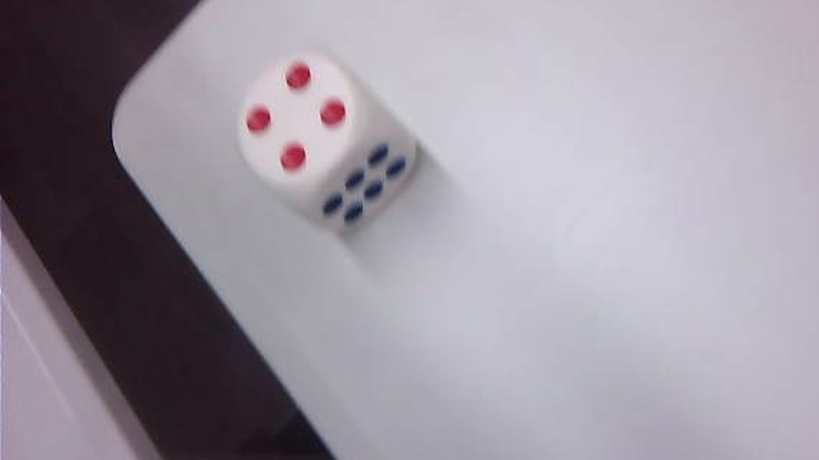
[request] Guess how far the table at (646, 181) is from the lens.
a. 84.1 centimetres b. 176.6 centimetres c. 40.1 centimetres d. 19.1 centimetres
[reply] c
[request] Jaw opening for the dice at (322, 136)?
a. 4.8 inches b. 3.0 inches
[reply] b
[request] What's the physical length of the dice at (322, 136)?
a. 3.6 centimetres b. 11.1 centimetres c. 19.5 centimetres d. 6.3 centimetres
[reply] b
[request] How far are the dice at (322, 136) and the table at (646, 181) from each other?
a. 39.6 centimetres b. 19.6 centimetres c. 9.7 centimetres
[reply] b
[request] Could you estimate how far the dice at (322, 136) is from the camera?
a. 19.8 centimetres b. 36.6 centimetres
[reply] b
